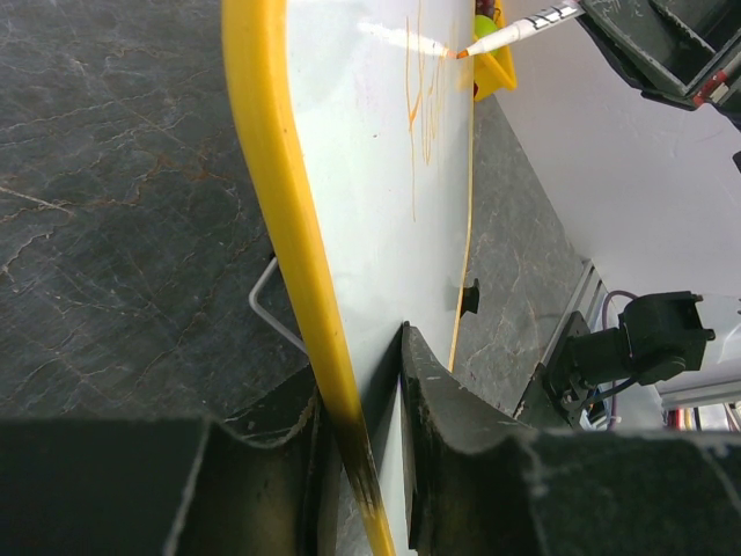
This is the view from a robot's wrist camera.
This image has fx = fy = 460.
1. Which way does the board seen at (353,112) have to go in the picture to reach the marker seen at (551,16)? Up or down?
Up
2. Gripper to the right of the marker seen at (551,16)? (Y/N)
N
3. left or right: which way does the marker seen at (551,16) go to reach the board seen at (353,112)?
Left
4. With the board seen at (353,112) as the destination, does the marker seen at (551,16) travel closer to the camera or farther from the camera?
Closer
